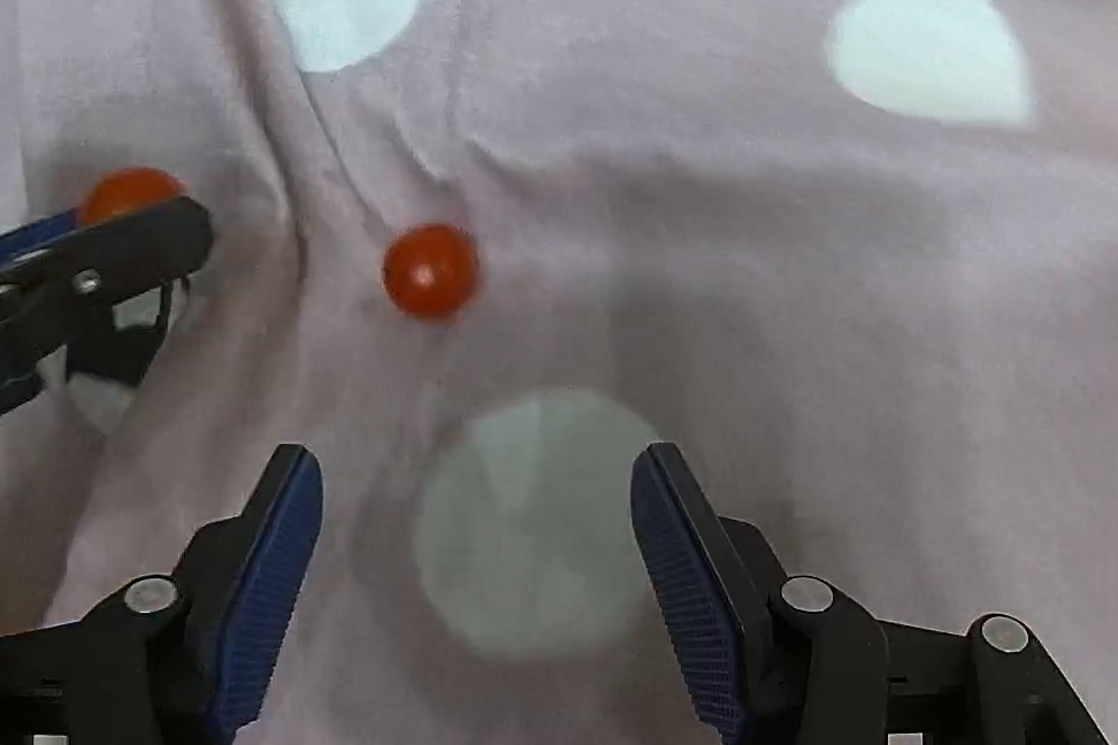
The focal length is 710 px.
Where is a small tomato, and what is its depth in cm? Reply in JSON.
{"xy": [433, 269], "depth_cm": 20.9}
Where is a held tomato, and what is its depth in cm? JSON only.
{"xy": [127, 192], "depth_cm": 16.0}
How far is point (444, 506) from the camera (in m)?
0.181
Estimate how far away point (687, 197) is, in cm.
18.7
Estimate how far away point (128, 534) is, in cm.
17.2
